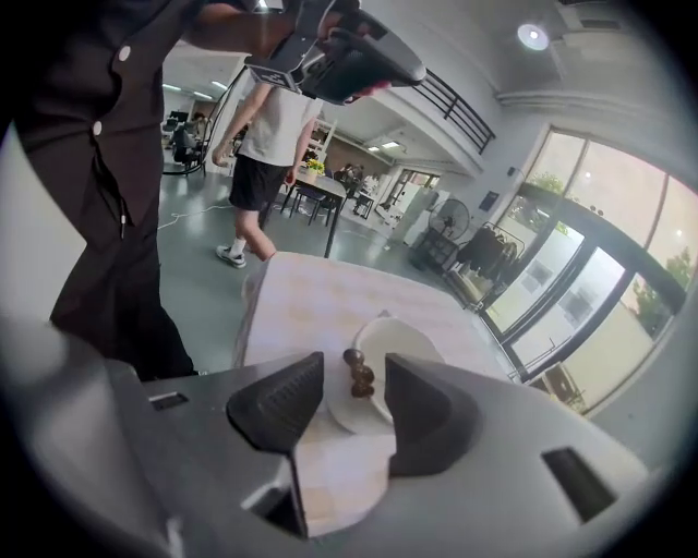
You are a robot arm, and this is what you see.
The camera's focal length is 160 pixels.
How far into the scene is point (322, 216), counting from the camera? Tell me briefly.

Relative to the camera, point (322, 216) sits at a depth of 2.93 meters.

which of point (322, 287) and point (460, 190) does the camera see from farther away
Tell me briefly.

Of point (322, 287) and point (460, 190), the more distant from the viewpoint is point (460, 190).

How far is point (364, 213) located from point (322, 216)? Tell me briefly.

The estimated distance from point (322, 216) to point (364, 213) is 2.94 meters.

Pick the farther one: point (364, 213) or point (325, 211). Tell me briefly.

Of point (364, 213) and point (325, 211), the more remote from the camera is point (364, 213).

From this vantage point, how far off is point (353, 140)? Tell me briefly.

Point (353, 140) is at a depth of 5.19 meters.

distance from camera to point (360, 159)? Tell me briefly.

The depth of point (360, 159) is 5.49 meters.

